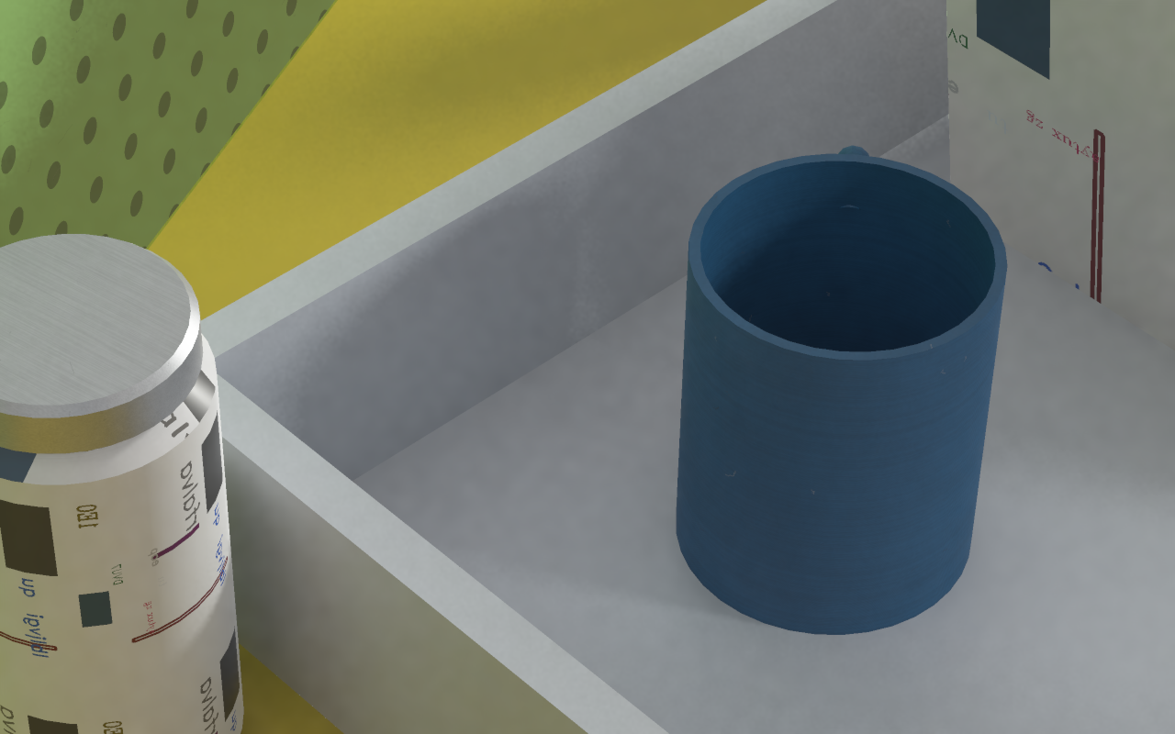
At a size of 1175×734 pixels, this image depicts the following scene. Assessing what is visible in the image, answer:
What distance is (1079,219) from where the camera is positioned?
38.07 inches

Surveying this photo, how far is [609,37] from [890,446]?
28.2 cm

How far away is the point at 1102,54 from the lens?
0.912 metres

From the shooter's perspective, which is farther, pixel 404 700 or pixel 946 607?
pixel 946 607

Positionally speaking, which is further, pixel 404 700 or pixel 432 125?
pixel 432 125

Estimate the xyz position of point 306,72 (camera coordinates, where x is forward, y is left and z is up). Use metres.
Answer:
(1.066, 0.090, 0.094)

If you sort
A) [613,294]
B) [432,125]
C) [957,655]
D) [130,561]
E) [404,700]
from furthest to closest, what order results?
[432,125], [613,294], [957,655], [404,700], [130,561]

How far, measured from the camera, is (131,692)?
2.628 feet

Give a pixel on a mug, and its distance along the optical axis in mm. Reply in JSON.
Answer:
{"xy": [828, 436], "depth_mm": 836}

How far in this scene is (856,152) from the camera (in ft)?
2.951

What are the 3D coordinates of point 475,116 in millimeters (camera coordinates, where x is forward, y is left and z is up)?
(1051, 35, 78)

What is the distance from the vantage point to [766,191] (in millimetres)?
876

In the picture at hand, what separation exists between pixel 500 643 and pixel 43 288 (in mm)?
134

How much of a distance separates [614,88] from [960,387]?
156 mm

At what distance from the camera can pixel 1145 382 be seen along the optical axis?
3.149 ft

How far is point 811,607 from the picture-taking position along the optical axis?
87.8 centimetres

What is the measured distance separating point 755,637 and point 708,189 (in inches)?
6.06

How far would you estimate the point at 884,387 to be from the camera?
2.709ft
